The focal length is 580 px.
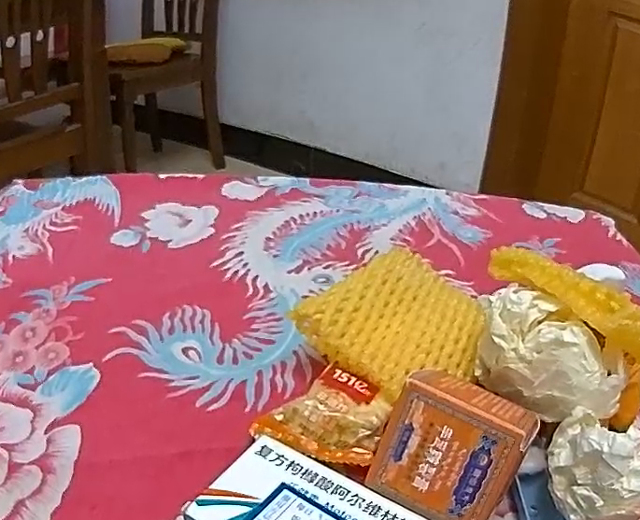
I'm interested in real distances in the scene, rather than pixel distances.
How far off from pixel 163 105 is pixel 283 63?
1.996 feet

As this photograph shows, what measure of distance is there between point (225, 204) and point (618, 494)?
1.189 feet

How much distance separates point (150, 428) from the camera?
24.6 cm

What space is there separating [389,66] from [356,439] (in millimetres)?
1581

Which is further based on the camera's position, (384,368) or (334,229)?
(334,229)

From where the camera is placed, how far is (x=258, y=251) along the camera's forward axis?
39.6 centimetres

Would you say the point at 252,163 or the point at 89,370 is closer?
the point at 89,370

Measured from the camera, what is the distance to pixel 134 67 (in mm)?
1645

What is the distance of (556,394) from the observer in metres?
0.213

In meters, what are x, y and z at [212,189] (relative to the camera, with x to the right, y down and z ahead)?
(-0.090, -0.061, 0.485)

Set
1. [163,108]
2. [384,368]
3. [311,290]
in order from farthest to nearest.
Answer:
1. [163,108]
2. [311,290]
3. [384,368]

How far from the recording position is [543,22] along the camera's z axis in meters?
1.358

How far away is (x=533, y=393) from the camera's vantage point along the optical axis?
0.717 feet

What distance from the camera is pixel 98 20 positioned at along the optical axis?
1262 millimetres

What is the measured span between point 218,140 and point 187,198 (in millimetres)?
1611

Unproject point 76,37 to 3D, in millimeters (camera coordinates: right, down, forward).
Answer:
(-500, -496, 1094)

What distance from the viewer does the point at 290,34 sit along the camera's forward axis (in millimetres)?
1804

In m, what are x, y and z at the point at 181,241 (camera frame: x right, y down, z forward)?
(-0.097, -0.015, 0.403)

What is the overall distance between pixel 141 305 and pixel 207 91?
1717 millimetres

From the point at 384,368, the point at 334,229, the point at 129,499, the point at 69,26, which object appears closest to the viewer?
the point at 129,499

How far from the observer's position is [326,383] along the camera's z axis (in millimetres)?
252

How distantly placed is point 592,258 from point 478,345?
10.09 inches

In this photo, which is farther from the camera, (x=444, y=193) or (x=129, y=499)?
(x=444, y=193)
